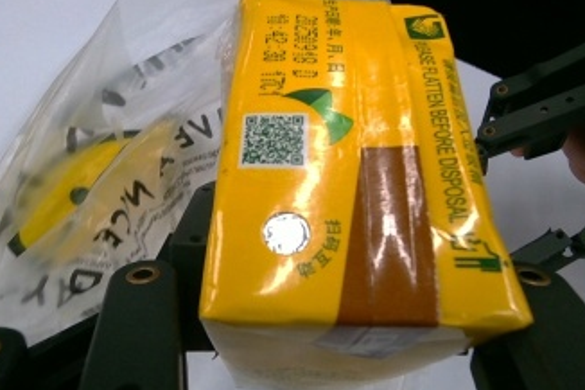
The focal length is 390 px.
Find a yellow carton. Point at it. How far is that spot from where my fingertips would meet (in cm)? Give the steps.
Where the fingertips would meet: at (305, 212), depth ≈ 11.2 cm
Yellow carton: at (361, 283), depth ≈ 6.2 cm
Ahead = object depth - fingertip depth = 6.2 - 11.2 = -5.0 cm
Right of the fingertips ≈ 0.5 cm
Down from the fingertips ≈ 1.0 cm
Straight-line distance = sqrt(ahead^2 + right^2 + down^2) = sqrt((-5.0)^2 + 0.5^2 + 1.0^2) = 5.1 cm
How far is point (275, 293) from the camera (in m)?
0.061
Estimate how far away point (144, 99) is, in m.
0.244
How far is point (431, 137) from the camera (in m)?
0.075
